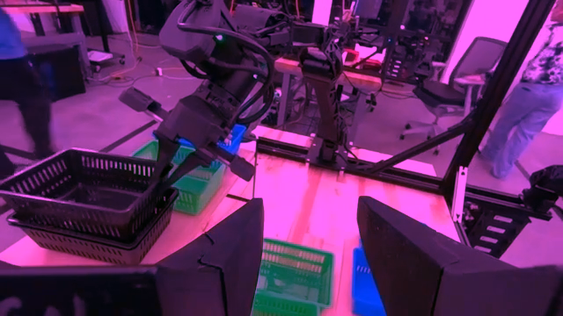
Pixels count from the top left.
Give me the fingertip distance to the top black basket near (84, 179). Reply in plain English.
About 0.425m.

